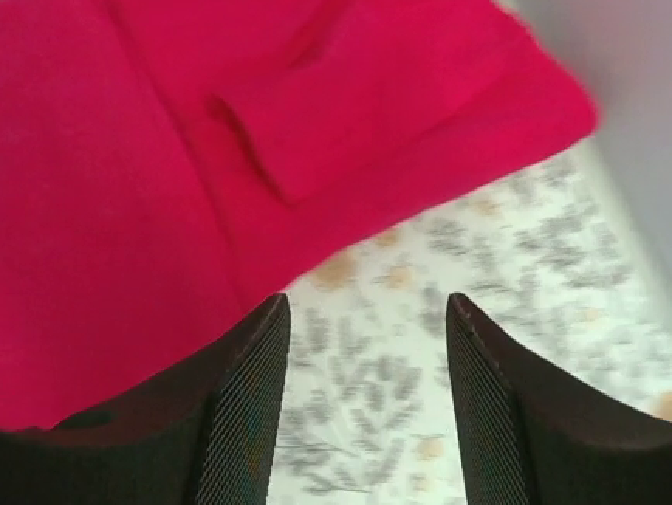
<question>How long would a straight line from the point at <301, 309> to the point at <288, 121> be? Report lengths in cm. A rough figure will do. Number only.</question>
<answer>10</answer>
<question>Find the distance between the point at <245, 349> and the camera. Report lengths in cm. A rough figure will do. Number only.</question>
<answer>11</answer>
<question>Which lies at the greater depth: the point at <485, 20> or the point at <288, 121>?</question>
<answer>point at <485, 20></answer>
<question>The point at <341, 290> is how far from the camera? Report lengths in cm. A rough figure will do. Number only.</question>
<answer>35</answer>
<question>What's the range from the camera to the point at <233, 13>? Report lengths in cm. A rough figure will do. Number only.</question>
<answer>34</answer>
